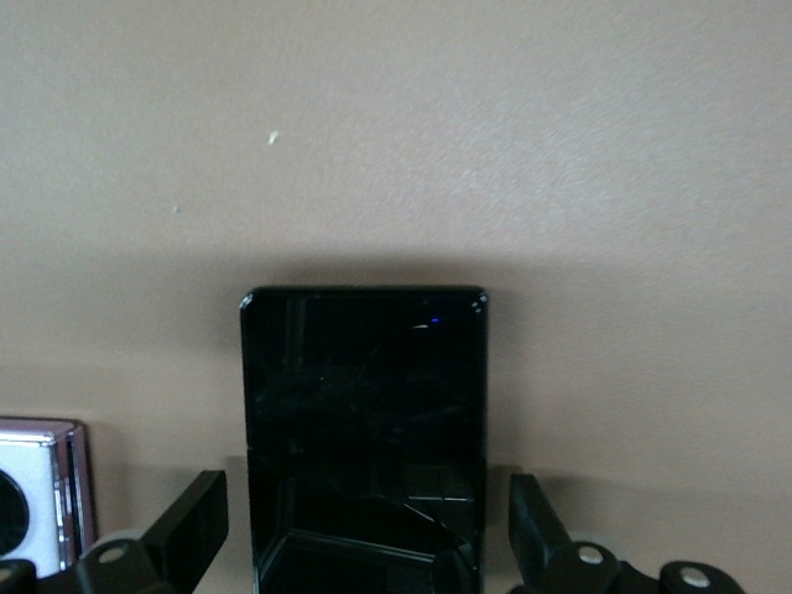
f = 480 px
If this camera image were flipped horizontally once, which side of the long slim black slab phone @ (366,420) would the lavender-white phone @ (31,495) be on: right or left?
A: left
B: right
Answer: B
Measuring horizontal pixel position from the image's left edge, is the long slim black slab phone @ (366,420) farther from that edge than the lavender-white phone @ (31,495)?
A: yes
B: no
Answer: A
